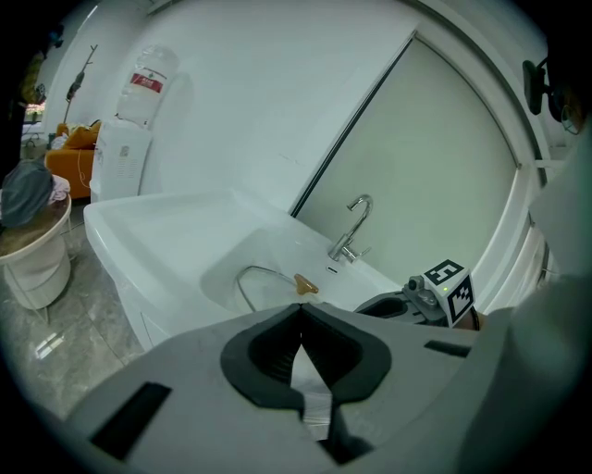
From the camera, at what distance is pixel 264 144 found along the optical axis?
1.655 ft

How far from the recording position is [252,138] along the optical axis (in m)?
0.501

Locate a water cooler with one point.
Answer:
(140, 111)

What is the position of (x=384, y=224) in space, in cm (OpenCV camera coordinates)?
(47.2, -6.2, 68.4)

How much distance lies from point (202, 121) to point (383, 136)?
0.923m

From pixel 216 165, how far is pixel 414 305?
79.5 centimetres

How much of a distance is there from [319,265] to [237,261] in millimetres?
295

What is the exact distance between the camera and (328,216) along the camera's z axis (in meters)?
0.702

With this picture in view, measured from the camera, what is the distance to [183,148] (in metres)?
0.540

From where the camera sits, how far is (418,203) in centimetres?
63.2

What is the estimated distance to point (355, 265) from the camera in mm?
601

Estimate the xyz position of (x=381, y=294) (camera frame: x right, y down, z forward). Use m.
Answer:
(0.159, 0.111, 0.229)

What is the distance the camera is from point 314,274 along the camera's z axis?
503 mm

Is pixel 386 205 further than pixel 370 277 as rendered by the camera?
Yes

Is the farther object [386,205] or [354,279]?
[386,205]

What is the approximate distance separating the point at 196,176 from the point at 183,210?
0.451 metres

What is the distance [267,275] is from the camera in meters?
0.434

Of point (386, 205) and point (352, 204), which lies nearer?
point (352, 204)
